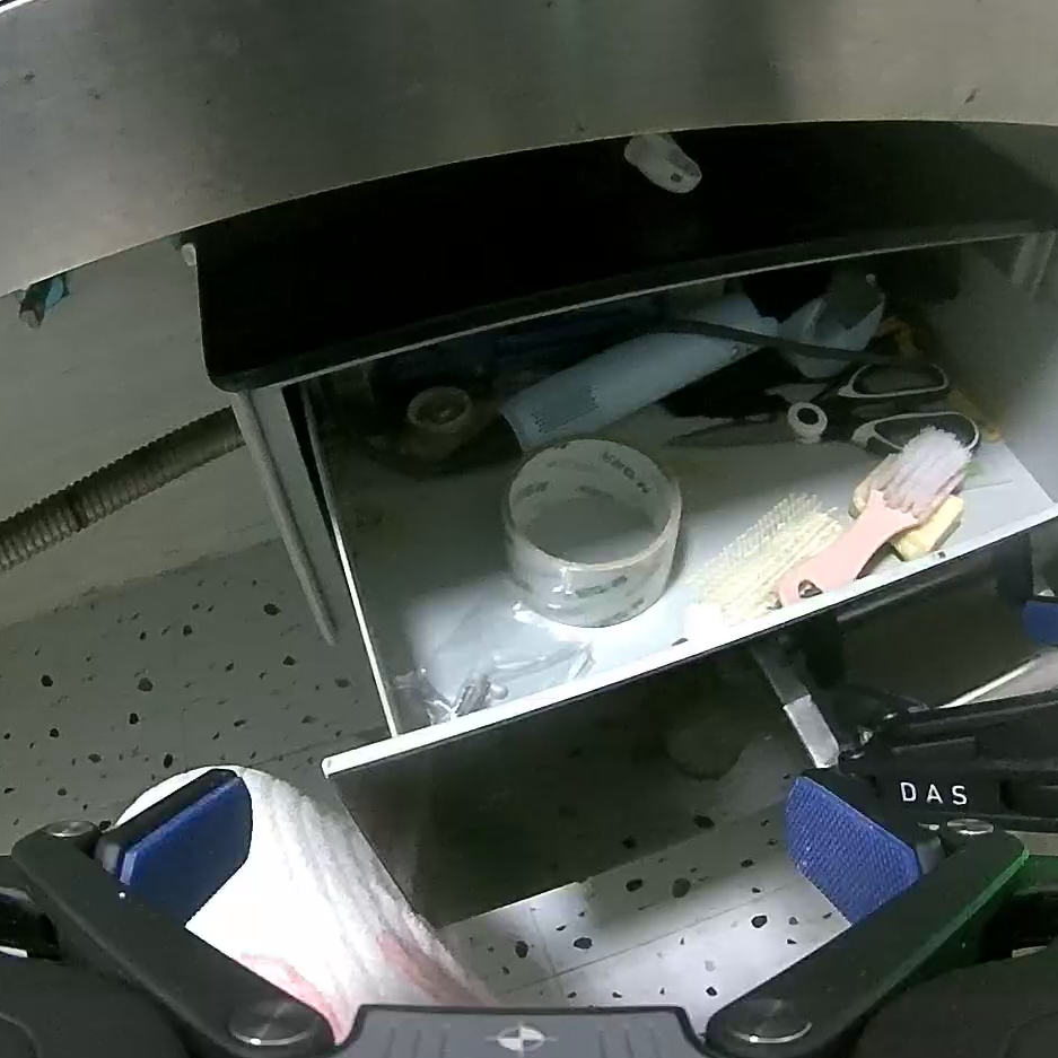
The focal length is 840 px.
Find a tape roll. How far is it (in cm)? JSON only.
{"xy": [593, 536], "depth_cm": 38.4}
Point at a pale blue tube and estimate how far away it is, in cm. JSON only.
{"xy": [614, 381], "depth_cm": 41.8}
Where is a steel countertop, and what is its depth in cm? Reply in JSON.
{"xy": [409, 53], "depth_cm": 16.0}
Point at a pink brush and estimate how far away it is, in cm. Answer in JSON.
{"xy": [883, 515], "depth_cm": 40.2}
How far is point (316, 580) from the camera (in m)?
0.407
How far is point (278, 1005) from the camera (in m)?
0.064
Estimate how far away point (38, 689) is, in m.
0.886
